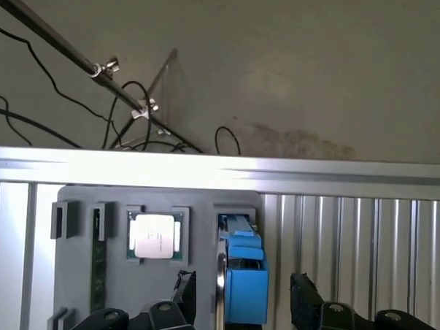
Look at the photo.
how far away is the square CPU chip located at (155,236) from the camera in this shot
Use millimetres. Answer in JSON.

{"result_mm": 274}

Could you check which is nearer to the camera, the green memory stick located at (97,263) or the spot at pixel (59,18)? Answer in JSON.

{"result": "green memory stick located at (97,263)"}

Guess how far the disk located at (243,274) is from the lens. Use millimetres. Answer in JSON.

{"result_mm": 137}

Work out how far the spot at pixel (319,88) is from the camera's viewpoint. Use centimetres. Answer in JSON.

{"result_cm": 117.2}

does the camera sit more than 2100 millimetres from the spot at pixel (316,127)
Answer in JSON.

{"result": false}

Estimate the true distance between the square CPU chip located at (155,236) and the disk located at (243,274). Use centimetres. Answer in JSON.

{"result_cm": 15.7}

